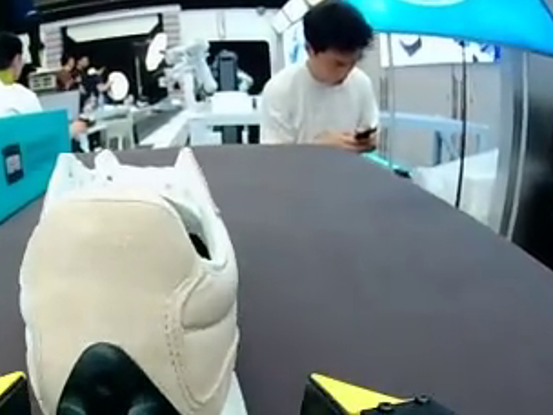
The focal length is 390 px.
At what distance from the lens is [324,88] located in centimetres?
138.0

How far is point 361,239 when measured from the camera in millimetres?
400

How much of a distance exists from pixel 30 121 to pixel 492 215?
2.011 metres

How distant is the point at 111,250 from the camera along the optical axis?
92mm

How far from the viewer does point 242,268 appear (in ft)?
1.075

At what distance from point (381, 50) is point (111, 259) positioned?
5.374 meters

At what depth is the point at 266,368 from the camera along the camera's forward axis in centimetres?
20.5

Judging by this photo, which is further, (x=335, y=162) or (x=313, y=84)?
(x=313, y=84)

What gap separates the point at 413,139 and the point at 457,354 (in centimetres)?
395.6

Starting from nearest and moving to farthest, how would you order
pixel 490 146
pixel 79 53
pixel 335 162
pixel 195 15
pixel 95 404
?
pixel 95 404, pixel 335 162, pixel 490 146, pixel 79 53, pixel 195 15

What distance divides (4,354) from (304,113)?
52.47 inches

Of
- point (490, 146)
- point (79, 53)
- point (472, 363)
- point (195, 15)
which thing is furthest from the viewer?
point (195, 15)

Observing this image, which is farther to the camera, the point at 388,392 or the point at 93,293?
the point at 388,392

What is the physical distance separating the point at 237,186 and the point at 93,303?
20.06 inches

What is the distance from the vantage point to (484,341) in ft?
0.758

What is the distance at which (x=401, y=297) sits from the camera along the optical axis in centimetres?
28.8

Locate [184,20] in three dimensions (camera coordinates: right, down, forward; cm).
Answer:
(-156.2, -363.2, 669.1)

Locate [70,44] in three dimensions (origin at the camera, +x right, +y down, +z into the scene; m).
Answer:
(-3.717, -3.239, 6.128)

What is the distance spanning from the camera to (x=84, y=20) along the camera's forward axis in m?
6.181

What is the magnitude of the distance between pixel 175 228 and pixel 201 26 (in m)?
7.658

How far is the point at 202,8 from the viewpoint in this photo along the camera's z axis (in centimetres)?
667.1

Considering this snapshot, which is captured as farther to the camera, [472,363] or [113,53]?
[113,53]

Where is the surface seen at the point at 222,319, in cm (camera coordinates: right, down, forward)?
(-1.6, 3.6, 11.9)
